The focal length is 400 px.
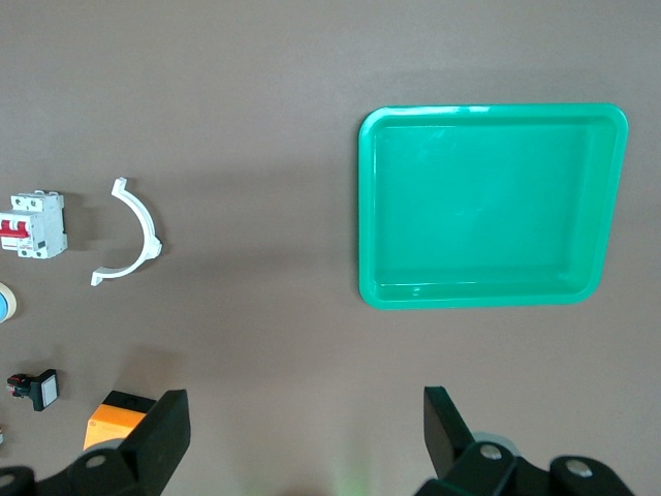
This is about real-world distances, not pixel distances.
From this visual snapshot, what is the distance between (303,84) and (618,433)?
736 millimetres

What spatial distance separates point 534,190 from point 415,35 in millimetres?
251

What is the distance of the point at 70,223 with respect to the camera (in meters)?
0.527

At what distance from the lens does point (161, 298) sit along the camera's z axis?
1.845ft

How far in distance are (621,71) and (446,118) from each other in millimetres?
225

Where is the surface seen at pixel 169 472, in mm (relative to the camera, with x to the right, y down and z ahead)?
(-53, 73, 129)

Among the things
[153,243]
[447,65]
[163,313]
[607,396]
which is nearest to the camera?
[447,65]

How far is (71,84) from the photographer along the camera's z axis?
0.476m

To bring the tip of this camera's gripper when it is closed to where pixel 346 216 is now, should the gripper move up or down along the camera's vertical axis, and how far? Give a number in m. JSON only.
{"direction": "up", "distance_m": 0.104}

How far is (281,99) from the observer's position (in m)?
0.487

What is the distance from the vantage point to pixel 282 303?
56.9 cm

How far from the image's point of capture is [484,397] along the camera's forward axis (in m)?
0.626

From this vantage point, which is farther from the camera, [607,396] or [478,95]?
[607,396]

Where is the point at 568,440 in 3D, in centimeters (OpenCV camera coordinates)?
(39.1, 31.7, 65.7)

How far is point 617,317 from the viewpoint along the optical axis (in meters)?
0.590

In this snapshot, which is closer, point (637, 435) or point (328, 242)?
point (328, 242)

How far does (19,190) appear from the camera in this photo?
1.681ft

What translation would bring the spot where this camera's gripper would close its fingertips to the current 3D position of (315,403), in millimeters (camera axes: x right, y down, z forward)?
(-16, 180, 458)

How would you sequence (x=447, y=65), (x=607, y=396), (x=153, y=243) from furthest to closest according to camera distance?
(x=607, y=396)
(x=153, y=243)
(x=447, y=65)

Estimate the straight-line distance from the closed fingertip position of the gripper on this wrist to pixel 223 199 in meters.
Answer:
0.402

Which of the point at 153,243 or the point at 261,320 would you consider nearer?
the point at 153,243

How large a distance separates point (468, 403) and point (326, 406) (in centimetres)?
22.4

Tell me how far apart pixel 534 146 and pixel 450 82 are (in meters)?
0.139

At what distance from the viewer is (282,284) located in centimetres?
56.1

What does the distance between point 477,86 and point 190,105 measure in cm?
35.3

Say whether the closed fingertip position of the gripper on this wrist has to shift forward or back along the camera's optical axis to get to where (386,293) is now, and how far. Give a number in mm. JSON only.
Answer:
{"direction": "forward", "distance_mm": 389}

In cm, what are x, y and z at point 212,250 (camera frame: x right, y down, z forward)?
(-16.4, 0.1, 54.3)
